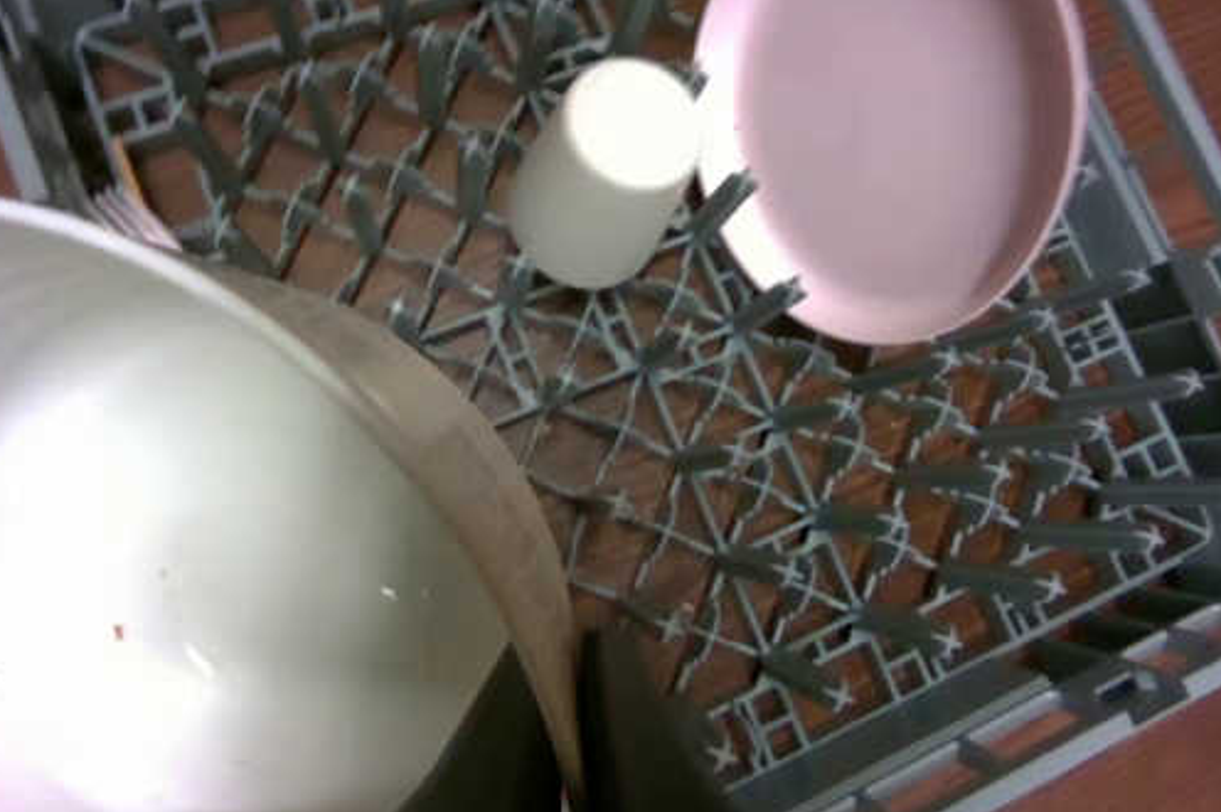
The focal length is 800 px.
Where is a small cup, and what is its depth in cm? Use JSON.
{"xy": [614, 168], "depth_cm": 30.5}
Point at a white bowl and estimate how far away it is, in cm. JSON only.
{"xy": [84, 522], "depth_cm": 12.8}
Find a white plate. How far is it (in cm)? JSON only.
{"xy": [897, 119], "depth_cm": 32.9}
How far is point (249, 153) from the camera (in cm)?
39.7
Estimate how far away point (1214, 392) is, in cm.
39.0
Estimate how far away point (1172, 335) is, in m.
0.401
